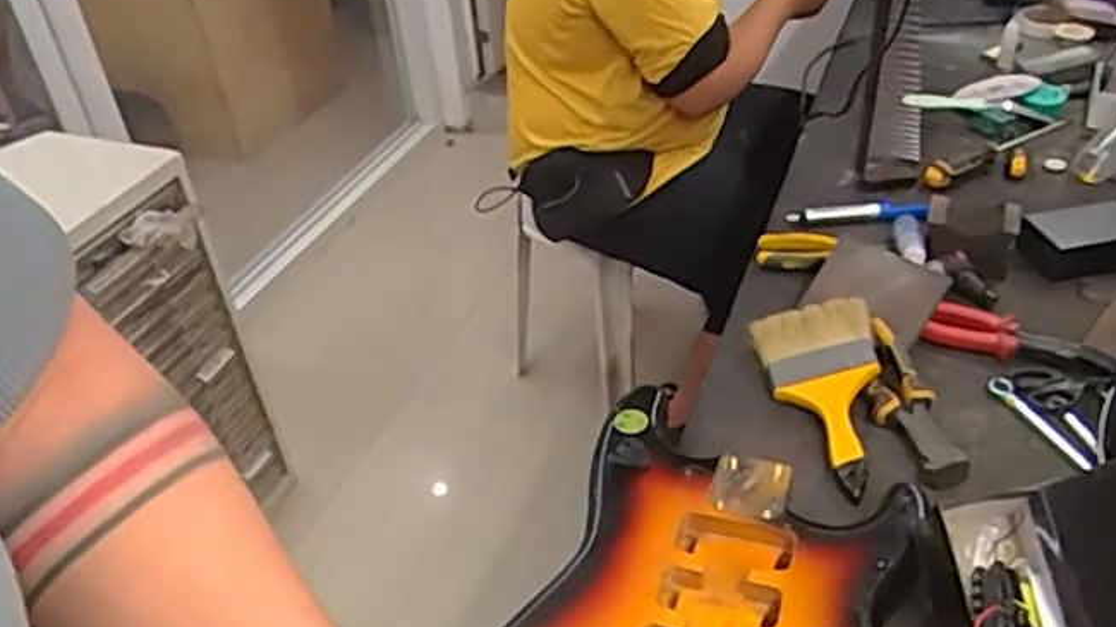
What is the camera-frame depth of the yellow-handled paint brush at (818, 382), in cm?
89.4
